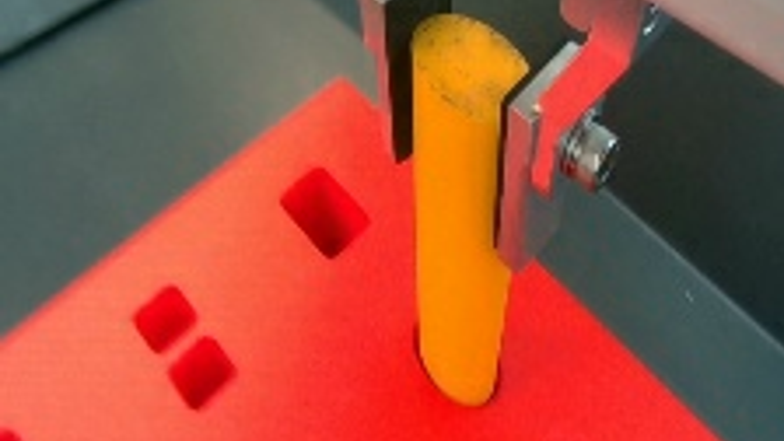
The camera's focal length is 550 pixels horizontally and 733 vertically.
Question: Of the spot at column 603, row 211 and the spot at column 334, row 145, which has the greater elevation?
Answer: The spot at column 334, row 145 is higher.

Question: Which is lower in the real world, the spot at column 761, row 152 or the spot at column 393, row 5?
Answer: The spot at column 761, row 152 is lower.

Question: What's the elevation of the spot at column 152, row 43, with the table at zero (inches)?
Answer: It's 0.0 inches up.

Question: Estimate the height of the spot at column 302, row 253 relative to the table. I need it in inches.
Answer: Its height is 2.0 inches.

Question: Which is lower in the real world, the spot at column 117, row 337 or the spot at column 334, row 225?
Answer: It's the spot at column 334, row 225.

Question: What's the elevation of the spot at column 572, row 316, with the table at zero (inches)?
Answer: It's 1.9 inches up.

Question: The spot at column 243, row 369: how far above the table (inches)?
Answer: Its height is 2.0 inches.

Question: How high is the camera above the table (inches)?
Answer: The camera is at 9.1 inches.

